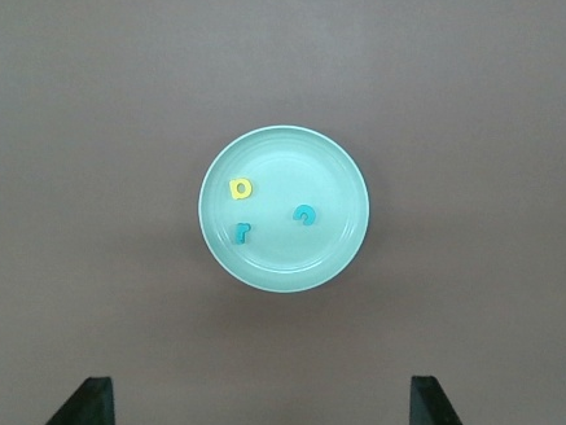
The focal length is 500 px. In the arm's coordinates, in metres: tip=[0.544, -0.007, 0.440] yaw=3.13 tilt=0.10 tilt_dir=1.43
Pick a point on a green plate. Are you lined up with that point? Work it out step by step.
Green plate: pixel (284, 198)
Going straight down, the gripper lands at: (291, 180)
Offset right in the picture ~ -0.009 m
Offset up in the picture ~ -0.022 m
Picture right, in the arm's axes = (cos(yaw), sin(yaw)) = (cos(3.13), sin(3.13)) = (-1.000, 0.012)
Picture up, in the arm's axes = (-sin(yaw), cos(yaw)) = (-0.012, -1.000)
Move = offset right * picture right + offset up * picture up = -0.009 * (-1.000, 0.012) + (-0.022) * (-0.012, -1.000) = (0.009, 0.022) m
Goal = tip + move = (0.544, -0.007) + (0.009, 0.022) = (0.553, 0.015) m
Length of the move = sqrt(0.009**2 + 0.022**2) = 0.024 m
Lined up (within 0.02 m)? 0.024 >= 0.02, so no
